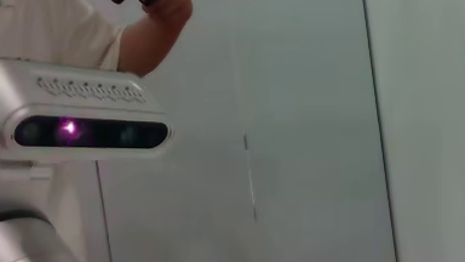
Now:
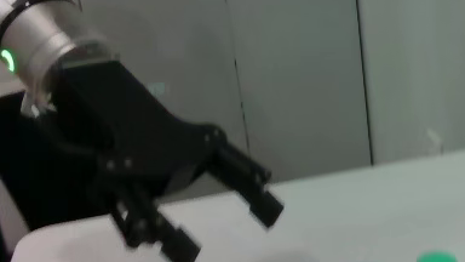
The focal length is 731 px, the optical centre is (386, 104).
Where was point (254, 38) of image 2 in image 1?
[285, 254]
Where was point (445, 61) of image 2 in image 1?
out of view
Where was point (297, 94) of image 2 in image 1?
out of view
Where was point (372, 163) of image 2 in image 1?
out of view
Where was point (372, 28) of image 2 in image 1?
[410, 240]
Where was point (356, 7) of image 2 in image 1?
[392, 218]
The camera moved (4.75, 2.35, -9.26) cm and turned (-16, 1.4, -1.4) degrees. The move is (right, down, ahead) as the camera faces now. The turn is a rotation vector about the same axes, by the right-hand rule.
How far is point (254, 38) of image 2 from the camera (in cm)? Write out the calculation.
Match in image 1: (285, 254)
Lens distortion: small
With the camera's turn undone = (285, 254) rotated by (16, -1.4, 1.4) degrees = (267, 45)
Disparity in x = 267 - 254 = 13 px
Pixels from centre = 267 - 386 = -119 px
Depth = (focal length * move right - pixels from centre * move ahead) / disparity = (731 * 4.75 - (-119) * (-9.26)) / 13 = (3472.25 - 1101.94) / 13 = 2370.31 / 13 = 182.3 cm
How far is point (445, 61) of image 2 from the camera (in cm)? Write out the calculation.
Match in image 1: out of view, so can't triangulate
Estimated depth ≈ 147.7 cm
